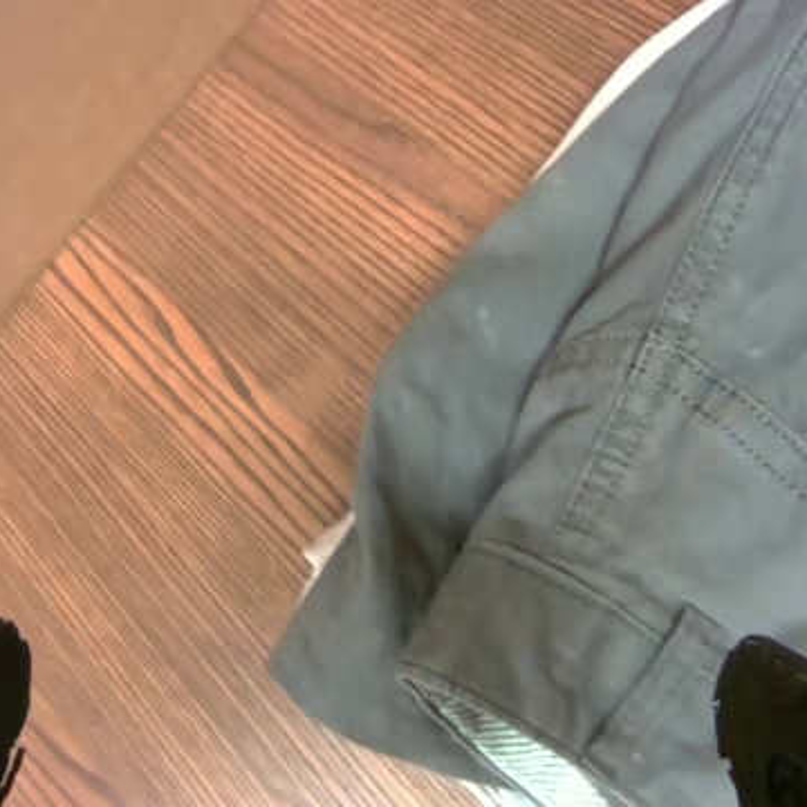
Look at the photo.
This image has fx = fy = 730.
* **the grey cloth located at x=731, y=433 forward offset from the gripper tips along the approach axis:** 0.094 meters
* **the grey cloth located at x=731, y=433 sideways correction:** right: 0.091 meters
